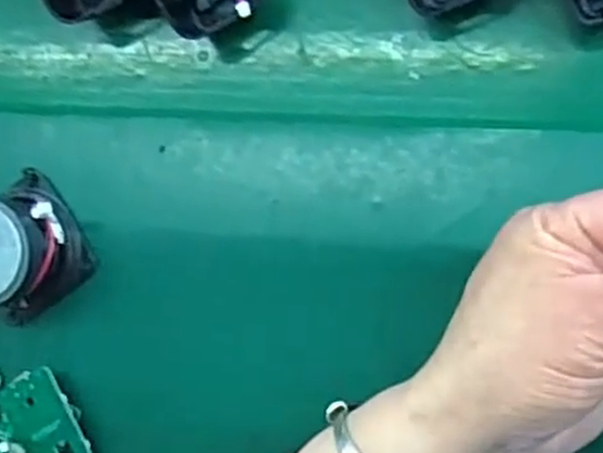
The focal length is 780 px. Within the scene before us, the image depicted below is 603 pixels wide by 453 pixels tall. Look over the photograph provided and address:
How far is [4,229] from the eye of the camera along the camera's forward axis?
1.059ft

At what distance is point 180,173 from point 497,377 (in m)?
0.17

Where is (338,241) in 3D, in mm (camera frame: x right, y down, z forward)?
(16, 6, 319)

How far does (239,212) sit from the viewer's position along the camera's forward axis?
331mm

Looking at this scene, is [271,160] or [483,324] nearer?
[483,324]

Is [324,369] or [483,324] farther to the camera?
[324,369]

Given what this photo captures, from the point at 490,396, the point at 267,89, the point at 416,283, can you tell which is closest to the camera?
the point at 490,396

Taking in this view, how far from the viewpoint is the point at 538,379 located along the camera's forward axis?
0.701ft

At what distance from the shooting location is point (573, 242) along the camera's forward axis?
0.733ft

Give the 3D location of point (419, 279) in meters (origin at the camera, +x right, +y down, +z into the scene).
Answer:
(0.048, 0.021, 0.308)

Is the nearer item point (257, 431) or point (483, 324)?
point (483, 324)

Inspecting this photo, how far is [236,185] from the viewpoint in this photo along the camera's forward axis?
33.2 centimetres

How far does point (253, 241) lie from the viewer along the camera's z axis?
0.33 m

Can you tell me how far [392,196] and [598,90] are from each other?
93 millimetres

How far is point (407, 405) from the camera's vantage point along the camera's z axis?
0.23m

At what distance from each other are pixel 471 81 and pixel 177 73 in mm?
127

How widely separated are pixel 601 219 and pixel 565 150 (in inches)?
3.53

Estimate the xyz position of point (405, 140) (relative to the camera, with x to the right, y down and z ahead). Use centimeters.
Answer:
(4.3, -3.4, 31.5)

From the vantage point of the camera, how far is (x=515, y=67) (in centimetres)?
31.2

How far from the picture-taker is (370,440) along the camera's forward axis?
0.24 metres

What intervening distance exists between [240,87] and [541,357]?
0.19m

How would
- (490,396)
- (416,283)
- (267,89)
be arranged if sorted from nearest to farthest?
(490,396) → (416,283) → (267,89)

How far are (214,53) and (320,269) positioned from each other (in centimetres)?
10.6
